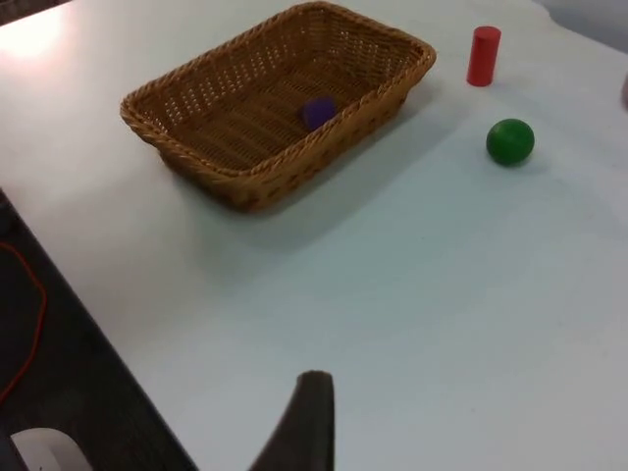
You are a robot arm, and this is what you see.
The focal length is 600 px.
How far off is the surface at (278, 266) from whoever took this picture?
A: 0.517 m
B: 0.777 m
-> A
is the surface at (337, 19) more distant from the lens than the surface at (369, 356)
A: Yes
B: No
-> A
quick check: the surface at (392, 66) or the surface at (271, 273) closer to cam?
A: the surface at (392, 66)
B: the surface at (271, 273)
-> B
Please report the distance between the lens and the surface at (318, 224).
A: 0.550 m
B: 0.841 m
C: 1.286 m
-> A
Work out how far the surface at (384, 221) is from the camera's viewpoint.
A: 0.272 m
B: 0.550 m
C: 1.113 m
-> B
